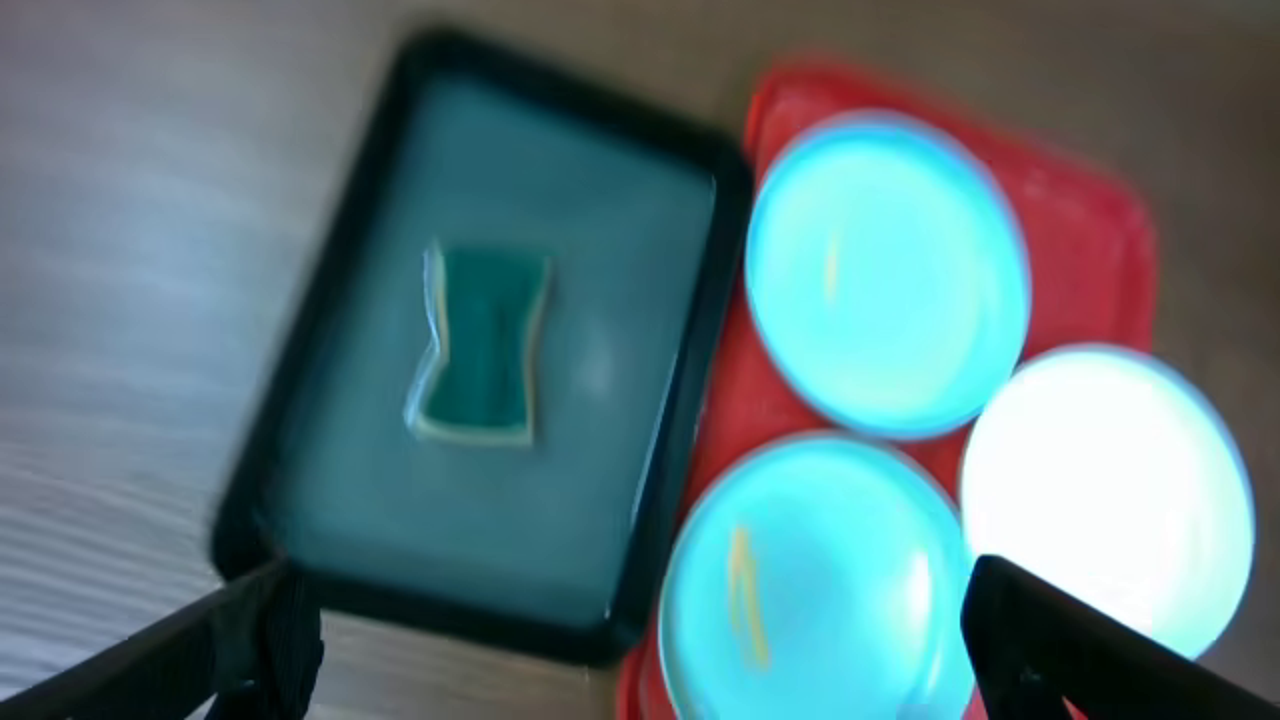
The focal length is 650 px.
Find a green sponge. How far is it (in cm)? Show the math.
Pixel: (487, 281)
Edge pixels: (468, 440), (488, 249)
Size in the image = √((488 − 468)² + (440 − 249)²) = 192 px
True size ≈ 9.0 cm
Depth = focal length × true size / size in the image = 650 × 9.0 / 192 = 30.5 cm
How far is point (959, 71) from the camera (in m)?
0.436
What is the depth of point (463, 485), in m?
0.316
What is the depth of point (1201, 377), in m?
0.450
